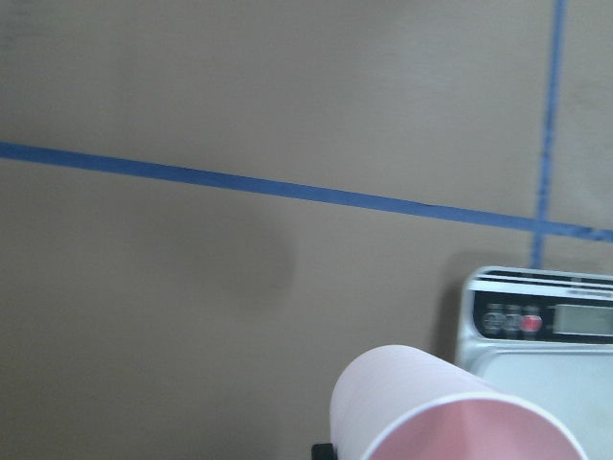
For this image, is the spot at (562, 77) less than 60 cm away from the camera? Answer: Yes
For this image, is the spot at (50, 397) less than 50 cm away from the camera? Answer: Yes
For this image, is the spot at (7, 125) less than 12 cm away from the camera? Answer: No
